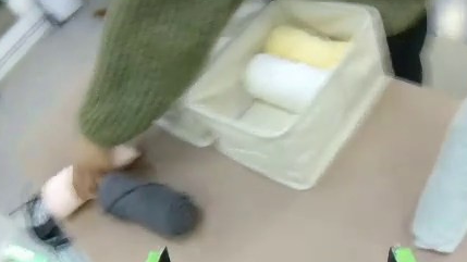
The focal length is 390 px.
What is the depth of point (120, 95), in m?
0.555
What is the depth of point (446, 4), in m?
2.049
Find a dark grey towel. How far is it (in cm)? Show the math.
Position in the image: (152, 206)
Endpoints: (140, 224), (156, 183)
Size in pixels = √((156 − 140)² + (224 − 183)²) = 44 px
Physical size ≈ 7.3 cm
Distance from the camera = focal length × physical size ÷ size in pixels = 390 × 7.3 ÷ 44 = 64.7 cm
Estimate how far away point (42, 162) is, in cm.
90.5
